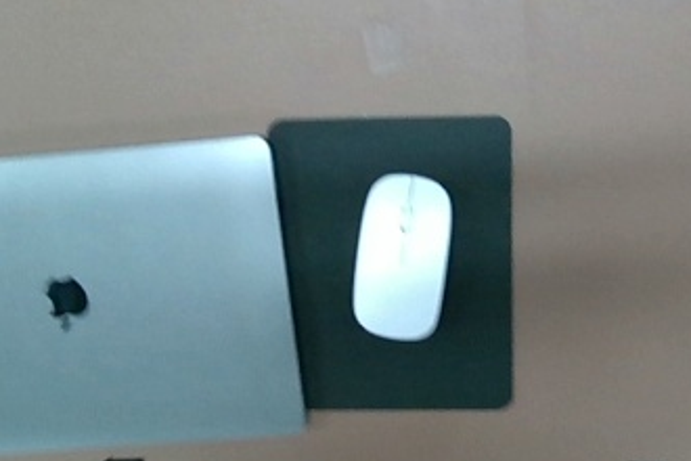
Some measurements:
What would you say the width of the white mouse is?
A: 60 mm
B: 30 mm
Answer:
A
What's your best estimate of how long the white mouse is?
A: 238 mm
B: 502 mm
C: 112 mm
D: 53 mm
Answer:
C
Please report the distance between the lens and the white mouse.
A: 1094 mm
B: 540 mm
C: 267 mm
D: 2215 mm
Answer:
B
